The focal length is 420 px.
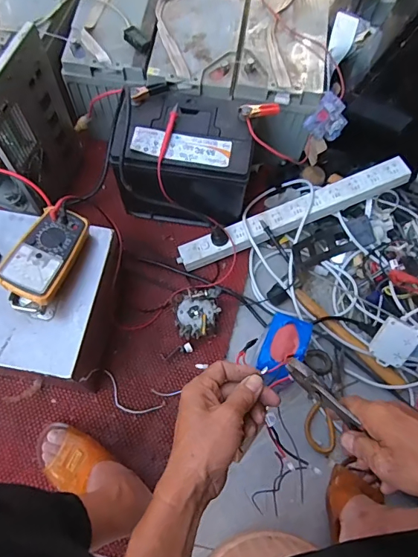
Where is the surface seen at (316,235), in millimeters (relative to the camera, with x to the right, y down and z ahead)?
(224, -88, 898)

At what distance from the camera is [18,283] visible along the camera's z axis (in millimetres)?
636

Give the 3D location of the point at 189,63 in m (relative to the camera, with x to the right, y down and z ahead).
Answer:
(-0.038, -0.406, 0.839)

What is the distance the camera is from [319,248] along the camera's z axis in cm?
90.5

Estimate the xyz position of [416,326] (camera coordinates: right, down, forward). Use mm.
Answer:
(385, 90, 790)

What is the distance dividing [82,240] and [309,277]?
46.2 cm

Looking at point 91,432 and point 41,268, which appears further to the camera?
point 91,432

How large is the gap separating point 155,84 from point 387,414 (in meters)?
0.720

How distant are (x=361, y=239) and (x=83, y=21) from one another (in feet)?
2.319

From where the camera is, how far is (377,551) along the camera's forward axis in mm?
380

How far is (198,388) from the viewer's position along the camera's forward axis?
42.2cm

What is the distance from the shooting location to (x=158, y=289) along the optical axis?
0.876 m

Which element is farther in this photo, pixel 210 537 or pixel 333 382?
pixel 333 382

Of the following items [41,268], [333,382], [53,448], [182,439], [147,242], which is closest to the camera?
[182,439]

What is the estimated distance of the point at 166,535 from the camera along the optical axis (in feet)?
1.115

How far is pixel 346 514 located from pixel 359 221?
0.550 metres

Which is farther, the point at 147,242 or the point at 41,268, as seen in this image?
the point at 147,242

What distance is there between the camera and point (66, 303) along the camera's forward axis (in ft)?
2.247

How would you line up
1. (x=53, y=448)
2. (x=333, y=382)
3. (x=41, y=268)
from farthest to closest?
1. (x=333, y=382)
2. (x=53, y=448)
3. (x=41, y=268)

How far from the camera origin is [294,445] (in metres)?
0.770

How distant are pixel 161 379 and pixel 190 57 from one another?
0.623 meters

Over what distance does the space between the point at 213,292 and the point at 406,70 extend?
720 mm

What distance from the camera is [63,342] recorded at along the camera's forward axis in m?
0.656
